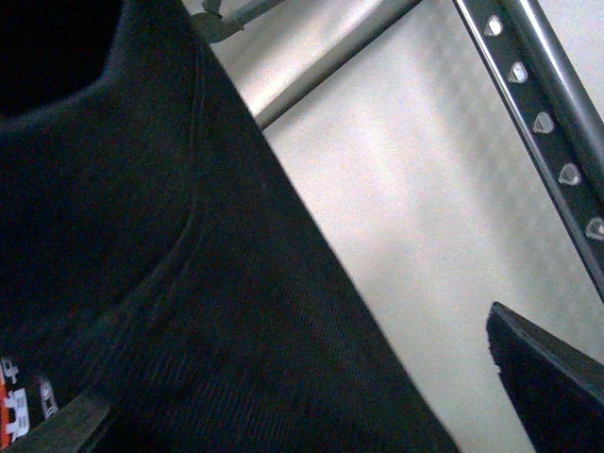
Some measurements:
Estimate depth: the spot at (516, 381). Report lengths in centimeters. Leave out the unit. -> 8.7
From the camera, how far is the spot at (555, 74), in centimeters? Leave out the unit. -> 31.9
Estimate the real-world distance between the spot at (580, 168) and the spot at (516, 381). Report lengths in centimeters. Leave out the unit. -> 31.6
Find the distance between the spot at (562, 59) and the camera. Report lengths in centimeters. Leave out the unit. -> 31.6
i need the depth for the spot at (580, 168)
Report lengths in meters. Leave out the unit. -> 0.323
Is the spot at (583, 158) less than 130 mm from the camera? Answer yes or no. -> no
